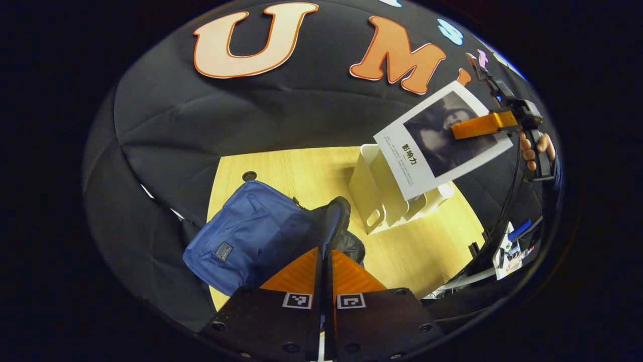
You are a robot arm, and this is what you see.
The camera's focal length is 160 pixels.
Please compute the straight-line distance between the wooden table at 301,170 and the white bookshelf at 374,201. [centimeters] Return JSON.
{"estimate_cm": 32.2}
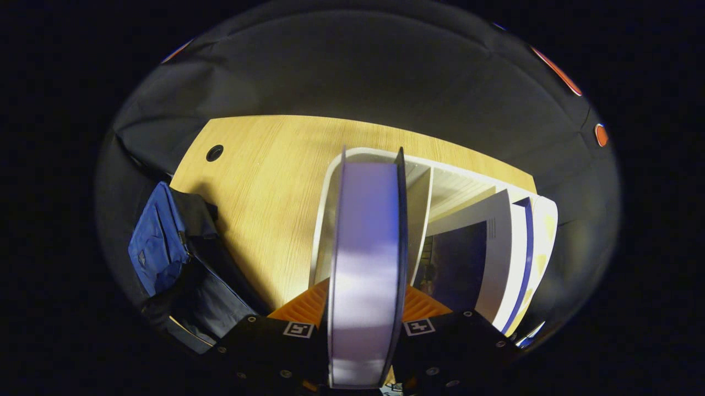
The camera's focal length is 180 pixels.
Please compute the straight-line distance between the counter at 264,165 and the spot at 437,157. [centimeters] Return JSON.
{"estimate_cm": 38.2}
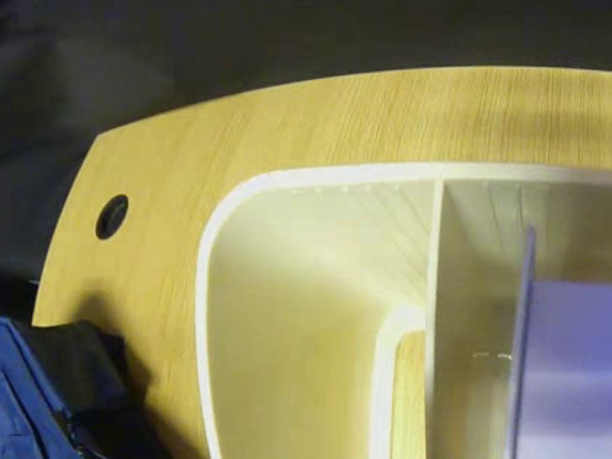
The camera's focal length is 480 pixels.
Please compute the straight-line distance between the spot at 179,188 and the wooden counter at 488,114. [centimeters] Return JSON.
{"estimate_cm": 29.1}
